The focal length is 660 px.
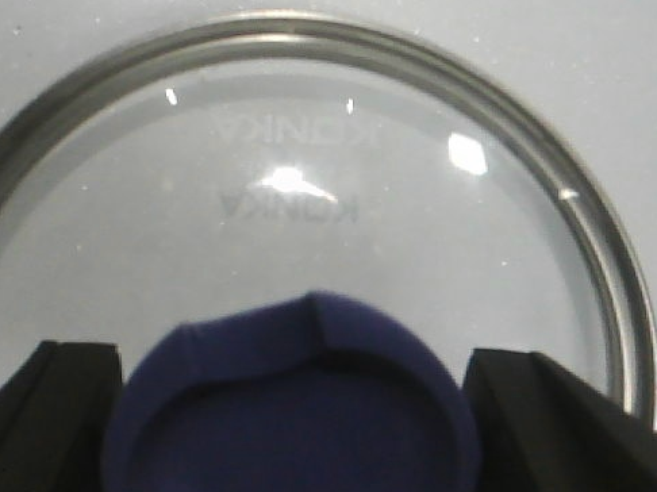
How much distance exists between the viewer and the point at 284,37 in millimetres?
164

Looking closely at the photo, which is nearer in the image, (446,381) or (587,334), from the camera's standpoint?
(446,381)

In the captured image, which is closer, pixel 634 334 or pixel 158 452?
pixel 158 452

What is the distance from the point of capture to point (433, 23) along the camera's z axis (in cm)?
16.7

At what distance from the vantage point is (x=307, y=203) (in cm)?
16.6

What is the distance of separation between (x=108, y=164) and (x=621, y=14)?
133 mm

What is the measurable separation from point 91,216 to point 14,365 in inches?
1.62

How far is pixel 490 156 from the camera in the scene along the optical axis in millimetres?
169

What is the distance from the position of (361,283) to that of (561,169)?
0.056 metres

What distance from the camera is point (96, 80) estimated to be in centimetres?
15.9

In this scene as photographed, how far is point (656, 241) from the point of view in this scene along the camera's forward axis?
0.567 feet

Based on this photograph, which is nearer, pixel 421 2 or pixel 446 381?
pixel 446 381

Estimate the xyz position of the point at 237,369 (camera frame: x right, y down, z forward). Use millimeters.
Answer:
(-13, 17, 92)

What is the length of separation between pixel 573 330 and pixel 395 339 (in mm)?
92

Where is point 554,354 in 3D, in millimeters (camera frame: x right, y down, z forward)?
(57, 27, 171)

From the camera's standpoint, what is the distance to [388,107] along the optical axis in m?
0.166

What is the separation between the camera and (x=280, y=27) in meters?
0.163

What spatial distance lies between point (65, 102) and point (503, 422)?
125 mm

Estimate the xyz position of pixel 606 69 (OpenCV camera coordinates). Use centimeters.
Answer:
(6.9, -4.4, 17.0)

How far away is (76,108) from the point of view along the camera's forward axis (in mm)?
159

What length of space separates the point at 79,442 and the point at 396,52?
0.119 metres
